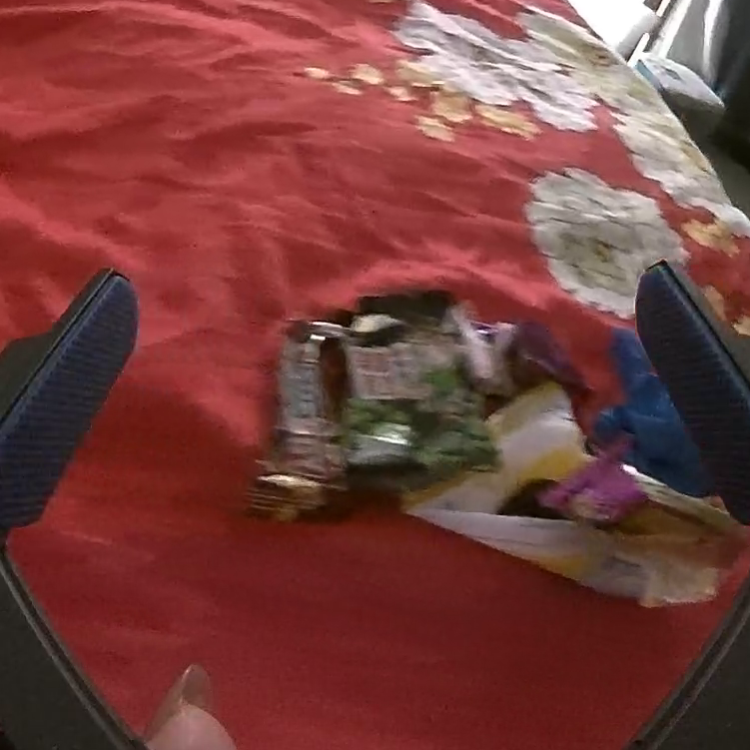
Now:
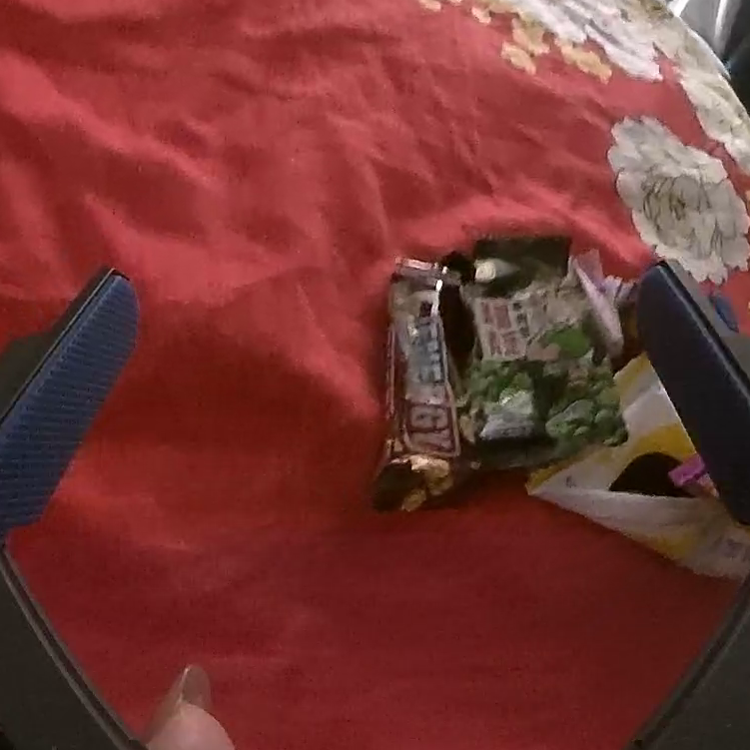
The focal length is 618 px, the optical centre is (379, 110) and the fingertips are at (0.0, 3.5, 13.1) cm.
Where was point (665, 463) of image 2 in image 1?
[545, 488]
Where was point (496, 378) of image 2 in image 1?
[371, 414]
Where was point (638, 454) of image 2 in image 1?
[523, 480]
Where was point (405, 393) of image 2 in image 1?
[279, 425]
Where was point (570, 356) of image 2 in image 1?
[443, 394]
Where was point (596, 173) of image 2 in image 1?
[510, 227]
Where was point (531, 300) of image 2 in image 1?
[411, 347]
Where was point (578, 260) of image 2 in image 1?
[457, 310]
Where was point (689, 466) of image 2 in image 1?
[561, 491]
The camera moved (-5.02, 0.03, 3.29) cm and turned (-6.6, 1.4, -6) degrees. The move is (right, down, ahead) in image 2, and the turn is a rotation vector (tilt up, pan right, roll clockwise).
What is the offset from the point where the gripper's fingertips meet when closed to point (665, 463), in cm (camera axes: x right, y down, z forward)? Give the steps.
In image 1: (545, 488)
Lens distortion: too large to triangulate
Depth by eye ≈ 15.5 cm
Right of the camera ≈ 9.0 cm
Down from the camera ≈ 11.1 cm
From the fingertips = (right, down, depth) - fingertips = (9.0, 11.1, 15.5) - (0.0, 3.5, 13.1) = (9.0, 7.6, 2.4) cm
Is that point where the fingertips would close? no
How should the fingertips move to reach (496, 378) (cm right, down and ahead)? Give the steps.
In image 1: (371, 414)
Lens distortion: too large to triangulate
Depth by eye ≈ 15.7 cm
Right of the camera ≈ 3.3 cm
Down from the camera ≈ 7.4 cm
From the fingertips = (right, down, depth) - fingertips = (3.3, 7.4, 15.7) - (0.0, 3.5, 13.1) = (3.3, 3.9, 2.6) cm
Is that point where the fingertips would close? no
